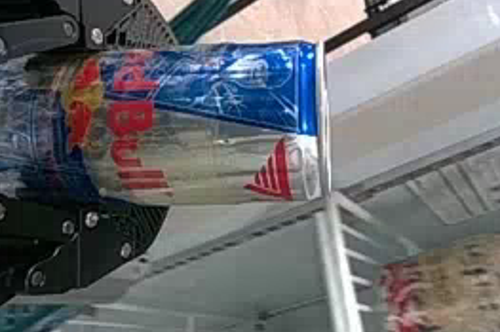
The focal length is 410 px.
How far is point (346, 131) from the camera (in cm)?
24.2
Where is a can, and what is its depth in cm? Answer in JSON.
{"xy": [187, 124], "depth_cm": 11.4}
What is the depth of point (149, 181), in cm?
12.1
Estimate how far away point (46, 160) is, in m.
0.12
